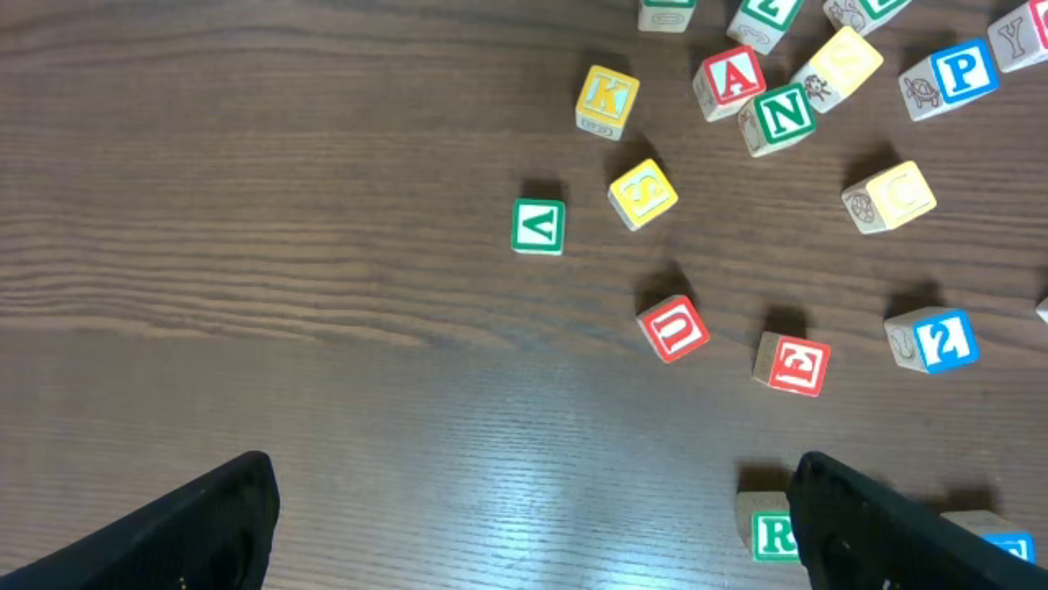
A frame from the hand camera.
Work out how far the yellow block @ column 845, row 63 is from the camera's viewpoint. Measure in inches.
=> I'd estimate 11.8 in.
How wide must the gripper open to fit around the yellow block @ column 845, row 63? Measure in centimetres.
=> About 3.0 cm, judging by the image.
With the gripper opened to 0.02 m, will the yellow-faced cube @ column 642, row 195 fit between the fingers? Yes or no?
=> No
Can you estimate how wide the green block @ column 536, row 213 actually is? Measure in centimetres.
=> I'd estimate 3.0 cm.
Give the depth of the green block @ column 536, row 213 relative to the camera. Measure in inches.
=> Its depth is about 12.5 in.
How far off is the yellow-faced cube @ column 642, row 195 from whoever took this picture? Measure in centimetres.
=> Its depth is about 31.3 cm.
